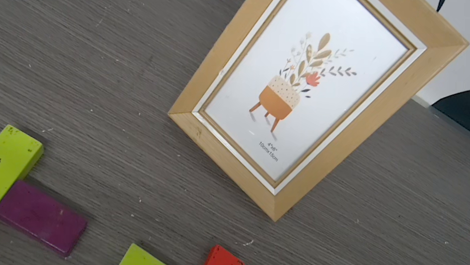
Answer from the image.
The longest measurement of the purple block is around 0.060 metres.
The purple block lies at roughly 0.247 metres from the camera.
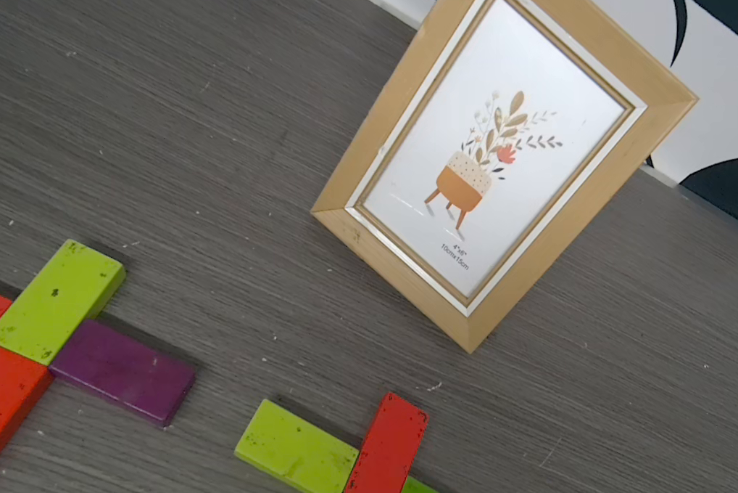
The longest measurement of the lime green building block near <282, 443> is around 0.059 metres.
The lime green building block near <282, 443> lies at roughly 0.258 metres from the camera.
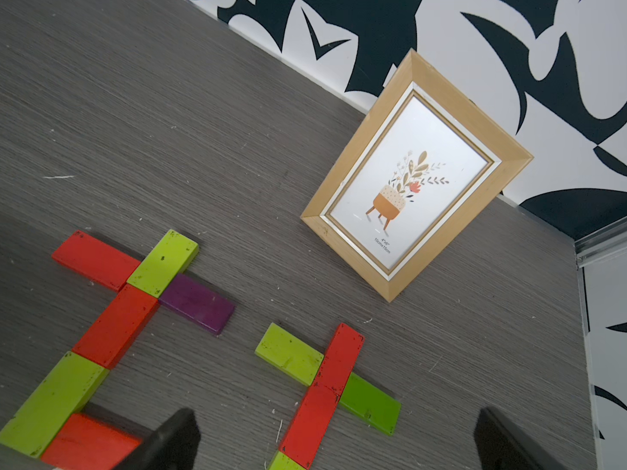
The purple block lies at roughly 0.262 metres from the camera.
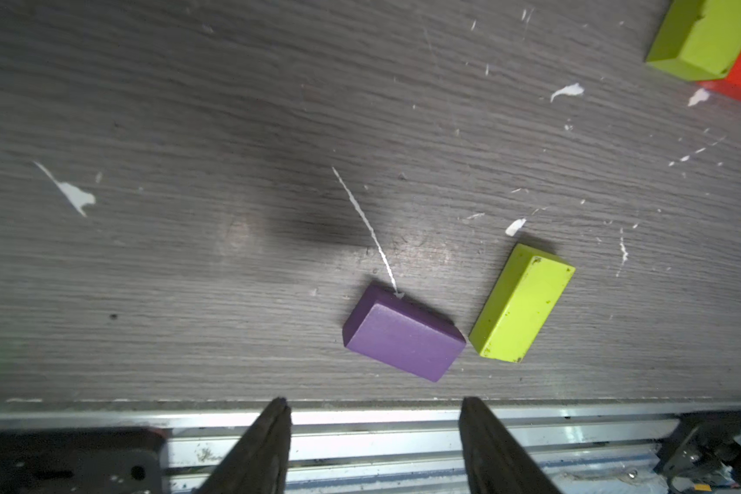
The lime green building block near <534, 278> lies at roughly 0.148 metres from the camera.
